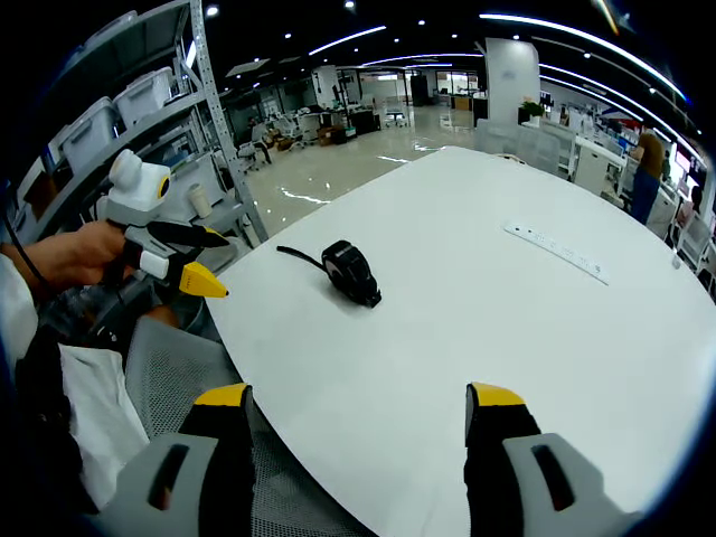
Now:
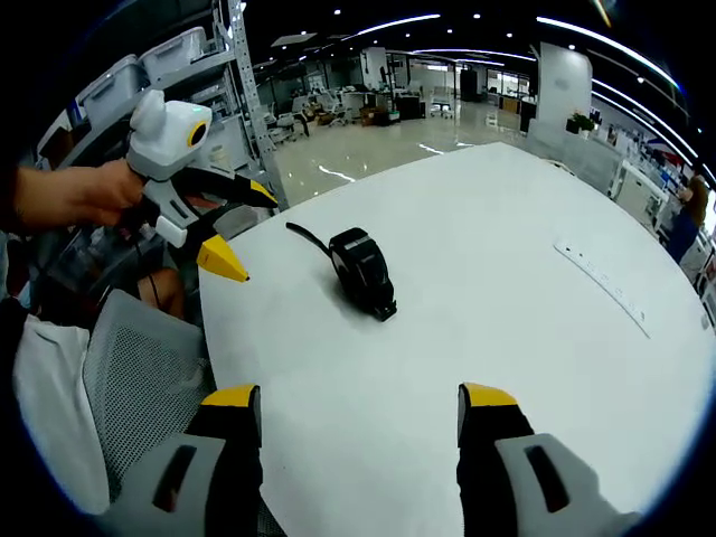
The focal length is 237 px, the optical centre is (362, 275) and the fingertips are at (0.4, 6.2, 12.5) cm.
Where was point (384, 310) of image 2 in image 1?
[372, 299]
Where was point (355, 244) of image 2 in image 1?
[342, 252]
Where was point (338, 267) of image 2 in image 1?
[331, 272]
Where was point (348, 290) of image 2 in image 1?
[342, 288]
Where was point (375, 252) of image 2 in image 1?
[358, 255]
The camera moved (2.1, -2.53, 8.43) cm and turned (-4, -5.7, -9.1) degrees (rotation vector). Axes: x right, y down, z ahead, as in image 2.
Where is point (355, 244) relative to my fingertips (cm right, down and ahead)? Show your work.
Match in image 1: (342, 252)
Lens distortion: small
Corrected for the turn = (342, 252) rotated by (4, 5.7, 9.1) degrees = (371, 234)
Disparity in x = 371 − 355 = 16 px
Pixels from centre = 371 − 362 = 9 px
Depth = (focal length × move right − pixels from centre × move ahead) ÷ disparity = (237 × 2.1 − 9 × 8.43) ÷ 16 = (497.7 − 75.87) ÷ 16 = 421.83 ÷ 16 = 26.4 cm
Right of the camera = (x − centre x) × depth ÷ focal length = (355 − 362) × 26.4 ÷ 237 = -0.8 cm
Down from the camera = (y − centre y) × depth ÷ focal length = (244 − 275) × 26.4 ÷ 237 = -3.5 cm
Offset = (right, down, depth) − fingertips = (-0.8, -3.5, 26.4) − (0.4, 6.2, 12.5) = (-1.2, -9.7, 13.9) cm
Between the fingers? no
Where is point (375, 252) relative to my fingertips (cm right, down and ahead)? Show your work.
Match in image 1: (358, 255)
Lens distortion: small
Corrected for the turn = (358, 255) rotated by (4, 5.7, 9.1) degrees = (386, 240)
Disparity in y = 240 − 252 = -12 px
Pixels from centre = 240 − 275 = -35 px
Depth = (focal length × move down − pixels from centre × move ahead) ÷ disparity = (237 × (-2.53) − (-35) × 8.43) ÷ (-12) = (-599.61 − (-295.05)) ÷ (-12) = -304.56 ÷ (-12) = 25.4 cm
Right of the camera = (x − centre x) × depth ÷ focal length = (375 − 362) × 25.4 ÷ 237 = 1.4 cm
Down from the camera = (y − centre y) × depth ÷ focal length = (252 − 275) × 25.4 ÷ 237 = -2.5 cm
Offset = (right, down, depth) − fingertips = (1.4, -2.5, 25.4) − (0.4, 6.2, 12.5) = (1.0, -8.7, 12.9) cm
Between the fingers? no
